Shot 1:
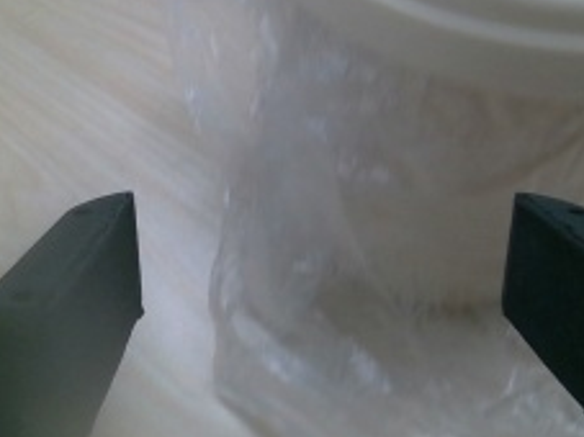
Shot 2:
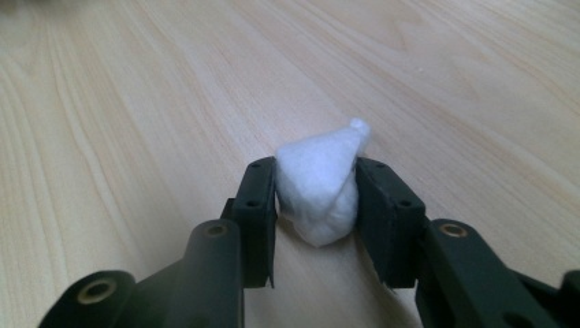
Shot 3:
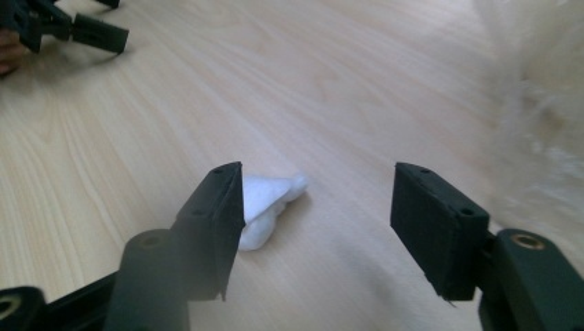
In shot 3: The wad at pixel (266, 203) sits 0.14 m from the camera.
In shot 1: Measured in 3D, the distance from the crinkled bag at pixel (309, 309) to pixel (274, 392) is 0.03 m.
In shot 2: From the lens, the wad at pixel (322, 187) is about 0.09 m away.
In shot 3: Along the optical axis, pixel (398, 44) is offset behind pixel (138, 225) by 0.05 m.
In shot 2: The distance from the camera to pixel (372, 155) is 0.12 m.
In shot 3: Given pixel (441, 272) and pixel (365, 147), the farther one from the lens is pixel (365, 147).
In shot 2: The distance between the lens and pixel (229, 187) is 0.12 m.
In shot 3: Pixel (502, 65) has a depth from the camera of 0.20 m.
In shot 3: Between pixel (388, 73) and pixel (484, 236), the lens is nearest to pixel (484, 236).
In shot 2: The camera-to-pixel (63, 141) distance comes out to 0.15 m.
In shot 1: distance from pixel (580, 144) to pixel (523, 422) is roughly 0.11 m
